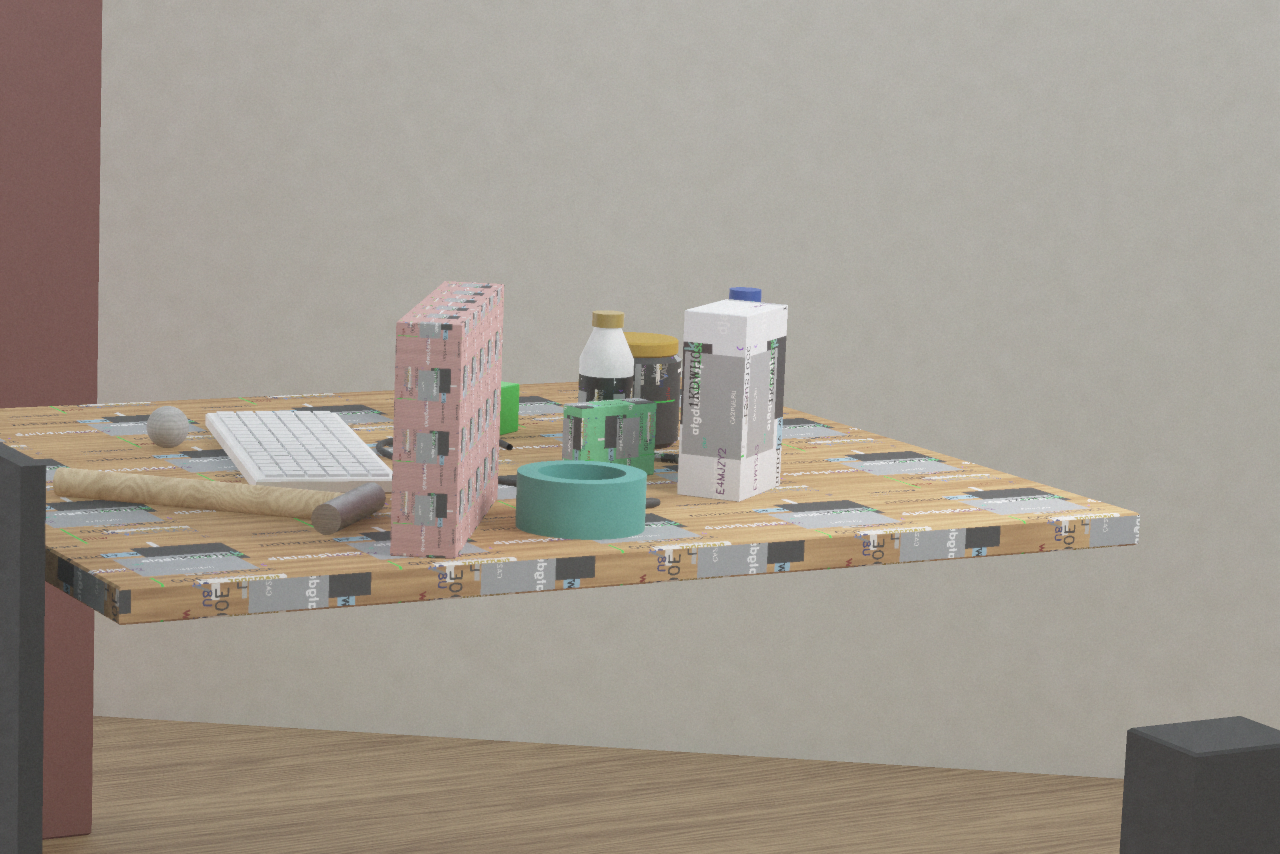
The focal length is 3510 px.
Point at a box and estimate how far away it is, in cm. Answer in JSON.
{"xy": [732, 399], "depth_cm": 313.8}
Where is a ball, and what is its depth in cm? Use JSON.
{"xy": [167, 427], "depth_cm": 328.9}
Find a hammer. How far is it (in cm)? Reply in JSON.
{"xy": [225, 496], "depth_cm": 299.8}
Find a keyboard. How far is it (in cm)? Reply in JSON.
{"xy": [298, 450], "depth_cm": 322.8}
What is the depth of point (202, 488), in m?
3.01
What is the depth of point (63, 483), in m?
3.04
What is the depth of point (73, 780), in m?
5.12
